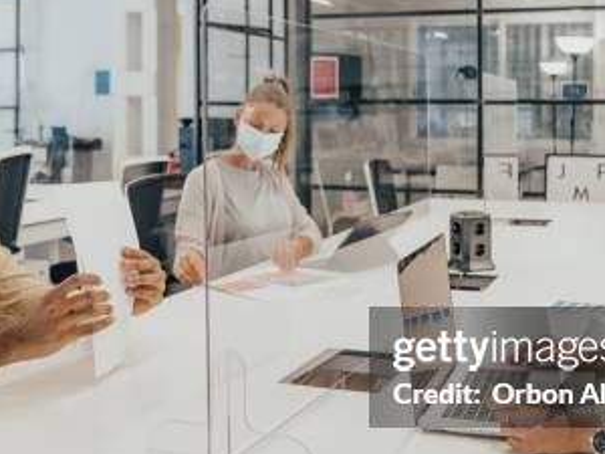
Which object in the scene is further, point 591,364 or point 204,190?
point 591,364

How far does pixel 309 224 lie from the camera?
164 cm

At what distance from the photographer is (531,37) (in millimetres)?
7346

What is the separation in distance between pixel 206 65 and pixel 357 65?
0.62 m

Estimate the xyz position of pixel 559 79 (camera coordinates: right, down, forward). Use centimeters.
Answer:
(192, -110, 731)

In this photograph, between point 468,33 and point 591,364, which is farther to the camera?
point 468,33

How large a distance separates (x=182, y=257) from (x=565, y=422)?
728 mm

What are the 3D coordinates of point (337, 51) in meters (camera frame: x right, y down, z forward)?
(0.06, -0.32, 1.76)

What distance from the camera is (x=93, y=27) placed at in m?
10.2

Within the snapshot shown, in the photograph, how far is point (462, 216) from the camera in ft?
9.19

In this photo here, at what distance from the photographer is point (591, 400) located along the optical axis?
142 centimetres

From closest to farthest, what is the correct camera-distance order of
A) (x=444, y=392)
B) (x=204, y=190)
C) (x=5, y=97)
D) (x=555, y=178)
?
(x=204, y=190)
(x=444, y=392)
(x=555, y=178)
(x=5, y=97)

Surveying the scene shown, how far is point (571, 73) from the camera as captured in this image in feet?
23.9

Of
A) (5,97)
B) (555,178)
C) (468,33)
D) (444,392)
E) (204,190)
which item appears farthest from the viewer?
(5,97)

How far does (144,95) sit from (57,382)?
6.64 metres

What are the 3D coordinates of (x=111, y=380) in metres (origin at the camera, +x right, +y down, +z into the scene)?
(-0.35, 0.28, 1.73)

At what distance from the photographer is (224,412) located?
1.36 meters

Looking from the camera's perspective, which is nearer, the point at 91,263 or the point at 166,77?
the point at 91,263

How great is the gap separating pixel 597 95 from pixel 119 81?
153 inches

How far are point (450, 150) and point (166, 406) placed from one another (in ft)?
7.84

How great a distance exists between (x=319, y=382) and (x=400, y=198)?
1.94 ft

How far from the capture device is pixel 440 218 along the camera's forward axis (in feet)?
9.30

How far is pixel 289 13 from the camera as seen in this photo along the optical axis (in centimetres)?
805
